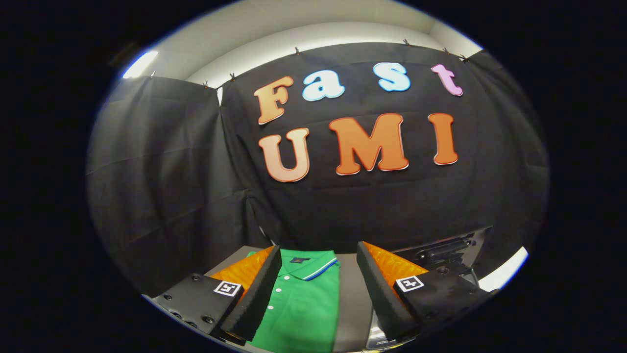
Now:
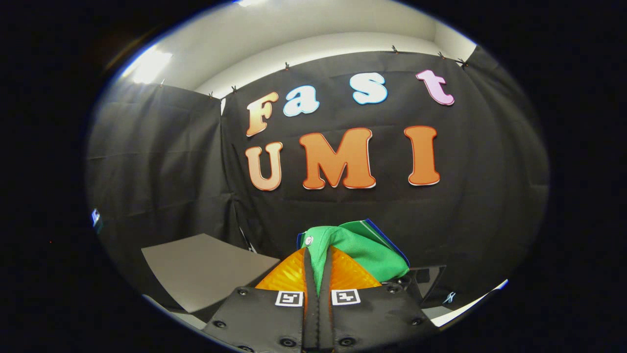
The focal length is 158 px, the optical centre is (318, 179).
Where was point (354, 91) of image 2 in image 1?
[379, 78]
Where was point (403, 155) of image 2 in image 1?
[428, 139]
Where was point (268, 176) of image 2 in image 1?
[292, 166]
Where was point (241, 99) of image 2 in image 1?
[244, 86]
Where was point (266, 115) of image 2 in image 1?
[282, 101]
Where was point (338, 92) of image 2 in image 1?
[362, 78]
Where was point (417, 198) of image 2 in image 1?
[442, 176]
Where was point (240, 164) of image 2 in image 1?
[250, 156]
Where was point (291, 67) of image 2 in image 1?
[303, 52]
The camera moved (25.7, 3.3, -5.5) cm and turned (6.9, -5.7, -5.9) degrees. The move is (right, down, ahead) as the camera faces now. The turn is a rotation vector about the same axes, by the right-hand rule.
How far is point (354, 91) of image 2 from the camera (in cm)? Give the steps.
Match in image 1: (379, 78)
Lens distortion: too large to triangulate
Depth ~ 73.7 cm
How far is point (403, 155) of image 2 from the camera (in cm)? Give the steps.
Match in image 1: (428, 139)
Lens distortion: too large to triangulate
Depth ~ 66.7 cm
